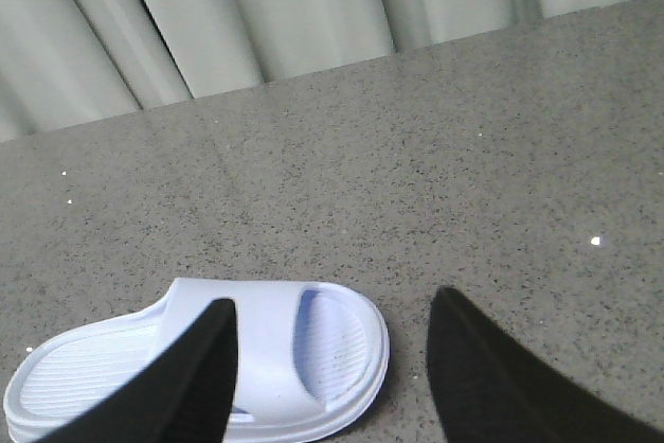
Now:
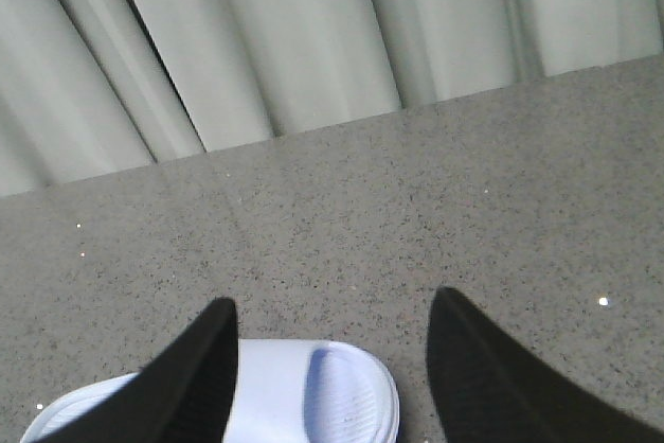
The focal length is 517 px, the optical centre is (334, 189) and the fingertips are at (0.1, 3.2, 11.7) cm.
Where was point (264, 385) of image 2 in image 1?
[253, 324]
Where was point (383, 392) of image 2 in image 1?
[373, 330]
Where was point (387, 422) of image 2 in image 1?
[376, 358]
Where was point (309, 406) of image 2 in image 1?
[299, 344]
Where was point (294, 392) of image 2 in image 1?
[284, 332]
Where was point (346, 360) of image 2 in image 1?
[336, 300]
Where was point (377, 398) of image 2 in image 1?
[367, 335]
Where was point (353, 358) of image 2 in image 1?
[343, 298]
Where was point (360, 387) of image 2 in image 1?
[350, 325]
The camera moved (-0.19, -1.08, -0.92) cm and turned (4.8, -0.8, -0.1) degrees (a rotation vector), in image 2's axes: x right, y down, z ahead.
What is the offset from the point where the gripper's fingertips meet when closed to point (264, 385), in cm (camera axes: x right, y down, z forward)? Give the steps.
Match in image 1: (253, 324)
Lens distortion: small, but the point shifts too little to triangulate reliably
Depth by eye ≈ 29.2 cm
Right of the camera = (x − centre x) × depth ÷ focal length = (264 − 334) × 29.2 ÷ 517 = -4.0 cm
Down from the camera = (y − centre y) × depth ÷ focal length = (385 − 189) × 29.2 ÷ 517 = 11.1 cm
Offset = (right, down, depth) − fingertips = (-4.0, 11.1, 29.2) − (0.1, 3.2, 11.7) = (-4.1, 7.9, 17.5) cm
Between the fingers? no
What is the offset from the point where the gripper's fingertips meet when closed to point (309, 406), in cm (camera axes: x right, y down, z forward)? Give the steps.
Match in image 1: (299, 344)
Lens distortion: small, but the point shifts too little to triangulate reliably
Depth by eye ≈ 29.2 cm
Right of the camera ≈ -1.4 cm
Down from the camera ≈ 12.1 cm
Offset = (right, down, depth) − fingertips = (-1.4, 12.1, 29.2) − (0.1, 3.2, 11.7) = (-1.5, 8.9, 17.5) cm
Between the fingers? no
